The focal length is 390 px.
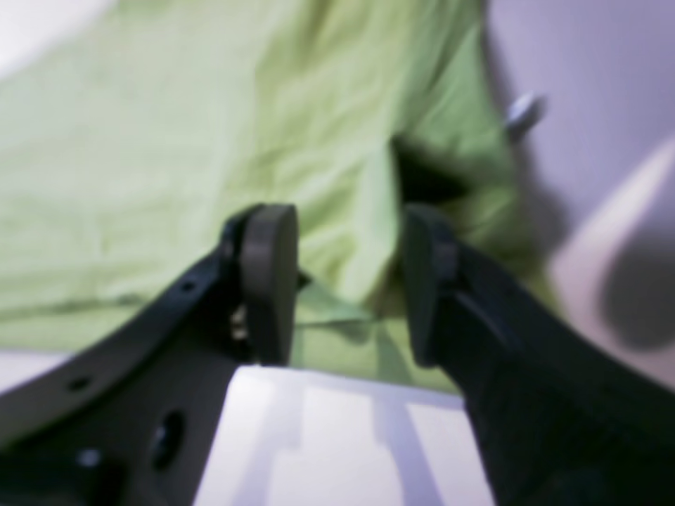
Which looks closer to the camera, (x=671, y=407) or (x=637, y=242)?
(x=671, y=407)

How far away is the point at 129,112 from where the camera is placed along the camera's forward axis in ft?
0.947

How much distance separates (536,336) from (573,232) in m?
0.125

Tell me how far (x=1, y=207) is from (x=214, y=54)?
8.96 inches

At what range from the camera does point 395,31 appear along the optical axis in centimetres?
21.1

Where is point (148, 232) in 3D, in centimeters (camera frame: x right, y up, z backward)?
(-12.1, 1.3, -24.9)

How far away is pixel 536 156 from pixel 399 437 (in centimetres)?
14.6

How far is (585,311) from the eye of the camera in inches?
6.26

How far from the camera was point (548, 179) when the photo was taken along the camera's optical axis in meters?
0.173

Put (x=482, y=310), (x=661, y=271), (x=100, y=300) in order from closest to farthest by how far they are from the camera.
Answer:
(x=482, y=310) → (x=661, y=271) → (x=100, y=300)

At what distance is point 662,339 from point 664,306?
0.013m

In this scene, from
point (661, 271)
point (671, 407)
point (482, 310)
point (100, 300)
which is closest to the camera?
point (671, 407)

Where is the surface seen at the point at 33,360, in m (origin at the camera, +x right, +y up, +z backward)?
(-0.223, -0.079, -0.286)

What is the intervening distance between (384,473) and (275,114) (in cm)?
20.0

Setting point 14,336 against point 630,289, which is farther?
point 14,336

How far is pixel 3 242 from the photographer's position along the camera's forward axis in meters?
0.314

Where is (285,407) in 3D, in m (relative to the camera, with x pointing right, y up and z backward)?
(-0.027, -0.082, -0.204)

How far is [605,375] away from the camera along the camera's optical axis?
56 mm

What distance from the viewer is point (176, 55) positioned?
0.279 metres

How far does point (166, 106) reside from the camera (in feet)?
0.901

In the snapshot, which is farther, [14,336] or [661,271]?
[14,336]

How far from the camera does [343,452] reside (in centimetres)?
18.8

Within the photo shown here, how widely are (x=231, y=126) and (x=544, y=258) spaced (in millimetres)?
190
